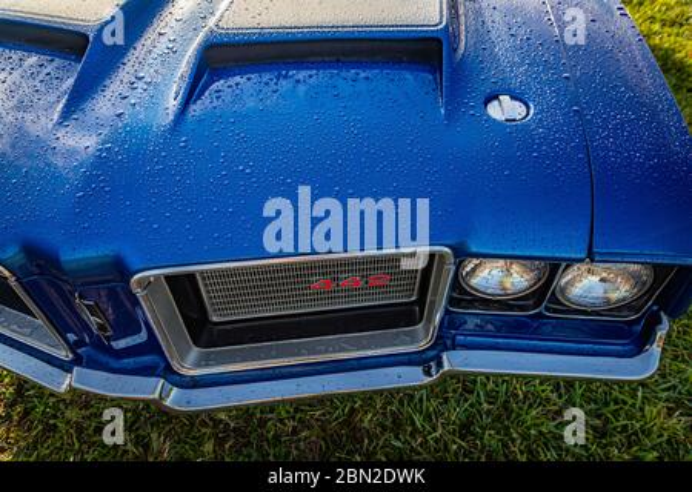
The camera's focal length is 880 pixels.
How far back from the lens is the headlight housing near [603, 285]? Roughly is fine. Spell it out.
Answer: one hundred thirty-seven centimetres
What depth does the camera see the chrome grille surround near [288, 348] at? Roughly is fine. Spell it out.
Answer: one hundred forty-four centimetres
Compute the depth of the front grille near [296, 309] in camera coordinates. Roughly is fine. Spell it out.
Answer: one hundred forty-five centimetres
